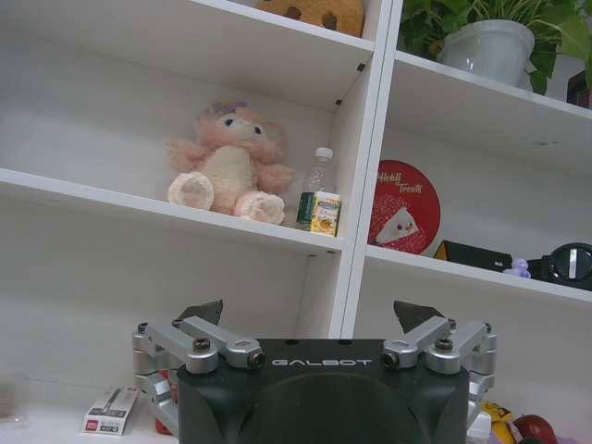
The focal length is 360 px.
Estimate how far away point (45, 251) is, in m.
0.707
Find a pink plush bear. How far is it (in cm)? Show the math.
Location: (233, 175)
Endpoints: (167, 144), (292, 171)
Span in the image = sqrt((292 - 167)^2 + (171 - 144)^2) = 128 px
Physical span ≈ 23.8 cm
Distance = focal length * physical span / span in the image = 360 * 23.8 / 128 = 66.9 cm
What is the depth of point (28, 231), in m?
0.706
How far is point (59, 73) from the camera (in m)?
0.752
